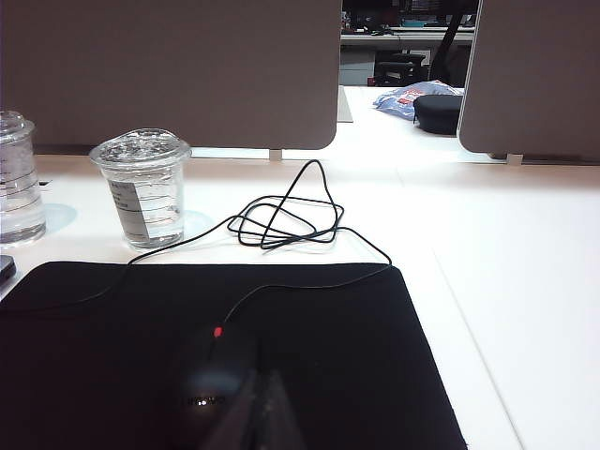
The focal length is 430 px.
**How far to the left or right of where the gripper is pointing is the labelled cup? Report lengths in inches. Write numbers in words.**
six inches left

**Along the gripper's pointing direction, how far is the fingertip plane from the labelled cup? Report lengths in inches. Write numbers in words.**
twelve inches

